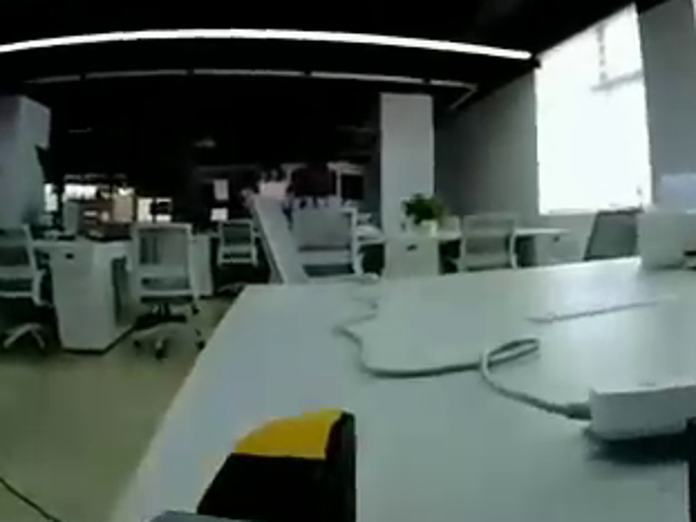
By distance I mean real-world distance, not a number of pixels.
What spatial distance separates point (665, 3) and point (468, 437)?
11.849 ft

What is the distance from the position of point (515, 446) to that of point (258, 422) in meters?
0.189

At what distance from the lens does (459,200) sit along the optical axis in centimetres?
627.7

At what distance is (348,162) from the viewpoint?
6038mm

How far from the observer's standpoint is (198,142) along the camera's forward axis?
19.372ft

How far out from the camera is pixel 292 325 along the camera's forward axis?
681 mm

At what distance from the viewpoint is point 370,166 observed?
234.86 inches

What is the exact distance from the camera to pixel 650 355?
0.394 m

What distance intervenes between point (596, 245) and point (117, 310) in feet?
11.454

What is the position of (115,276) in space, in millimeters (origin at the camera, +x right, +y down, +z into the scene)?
(-1881, 175, 3413)

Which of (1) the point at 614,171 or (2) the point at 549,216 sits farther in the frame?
(2) the point at 549,216

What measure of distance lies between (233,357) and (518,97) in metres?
5.059

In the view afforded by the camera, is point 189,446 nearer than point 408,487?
No

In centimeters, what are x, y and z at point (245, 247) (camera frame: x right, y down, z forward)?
(-119.8, -12.6, 533.8)

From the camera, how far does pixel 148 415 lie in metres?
2.120

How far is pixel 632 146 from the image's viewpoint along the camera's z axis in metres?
3.096

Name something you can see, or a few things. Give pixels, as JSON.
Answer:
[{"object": "white cable", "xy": [515, 390]}]

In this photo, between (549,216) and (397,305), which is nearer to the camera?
(397,305)
